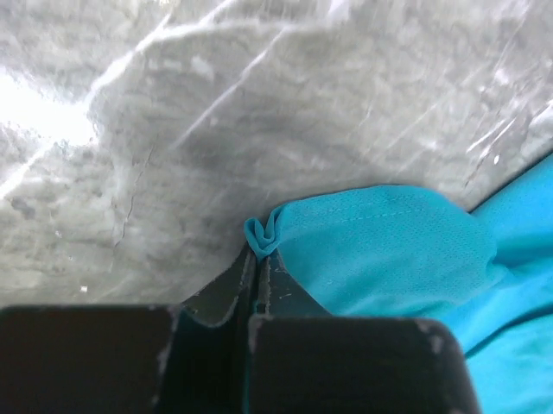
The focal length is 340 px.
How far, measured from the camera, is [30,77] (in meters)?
0.102

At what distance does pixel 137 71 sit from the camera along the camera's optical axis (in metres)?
0.110

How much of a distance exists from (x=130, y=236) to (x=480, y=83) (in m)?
0.169

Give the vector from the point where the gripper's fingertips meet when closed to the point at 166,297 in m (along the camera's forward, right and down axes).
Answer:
(0.001, -0.043, 0.022)

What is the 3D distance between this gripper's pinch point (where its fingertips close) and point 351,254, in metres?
0.043

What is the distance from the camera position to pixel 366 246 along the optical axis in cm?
16.0

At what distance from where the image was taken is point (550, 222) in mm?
190

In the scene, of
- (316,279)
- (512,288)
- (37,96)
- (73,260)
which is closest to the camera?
(37,96)

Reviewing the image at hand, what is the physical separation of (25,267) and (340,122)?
0.135 m

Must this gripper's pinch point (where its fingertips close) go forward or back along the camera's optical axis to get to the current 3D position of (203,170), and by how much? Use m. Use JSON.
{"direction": "back", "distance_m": 0.018}

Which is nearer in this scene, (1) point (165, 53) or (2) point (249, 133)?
(1) point (165, 53)

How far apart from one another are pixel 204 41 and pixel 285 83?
32 mm

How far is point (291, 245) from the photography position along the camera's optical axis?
0.500 feet

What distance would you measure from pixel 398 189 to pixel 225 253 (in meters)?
0.086

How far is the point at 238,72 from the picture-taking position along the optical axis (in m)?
0.120

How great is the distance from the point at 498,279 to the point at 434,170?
0.079 m

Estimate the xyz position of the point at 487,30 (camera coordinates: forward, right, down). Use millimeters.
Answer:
(145, 92, -78)

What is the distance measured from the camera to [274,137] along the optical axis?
0.443 ft

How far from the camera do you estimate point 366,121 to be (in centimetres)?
14.5

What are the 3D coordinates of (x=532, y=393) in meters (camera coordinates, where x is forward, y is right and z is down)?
(0.288, 0.221, 0.159)

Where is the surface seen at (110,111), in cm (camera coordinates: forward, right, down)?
(11.3, -5.5, -3.3)

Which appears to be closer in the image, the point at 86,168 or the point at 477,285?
the point at 86,168

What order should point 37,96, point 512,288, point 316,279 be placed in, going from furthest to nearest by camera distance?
1. point 512,288
2. point 316,279
3. point 37,96

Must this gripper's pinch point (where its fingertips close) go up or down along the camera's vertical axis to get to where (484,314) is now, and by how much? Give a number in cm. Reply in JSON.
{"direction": "down", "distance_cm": 4.9}

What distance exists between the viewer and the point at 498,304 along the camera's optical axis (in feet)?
0.698
